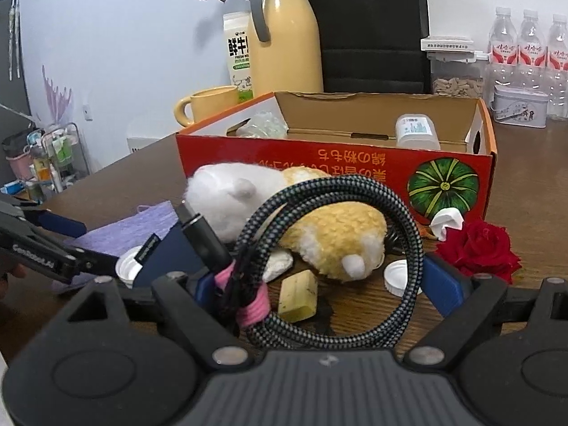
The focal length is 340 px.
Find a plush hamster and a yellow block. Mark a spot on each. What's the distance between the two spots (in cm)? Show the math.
Plush hamster: at (340, 238), depth ≈ 20.0 cm
Yellow block: at (298, 291), depth ≈ 19.5 cm
Offset in the image plane ≈ 4.1 cm
Depth offset = 20.0 - 19.5 = 0.5 cm
Distance = √(offset in the image plane² + depth offset²) = √(4.1² + 0.5²) = 4.1 cm
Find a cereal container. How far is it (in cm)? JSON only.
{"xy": [460, 70], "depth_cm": 56.3}
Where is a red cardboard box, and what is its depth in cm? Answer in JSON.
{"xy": [338, 133], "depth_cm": 52.4}
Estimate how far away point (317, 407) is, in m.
0.043
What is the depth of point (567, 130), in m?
0.520
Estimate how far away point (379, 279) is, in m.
0.226
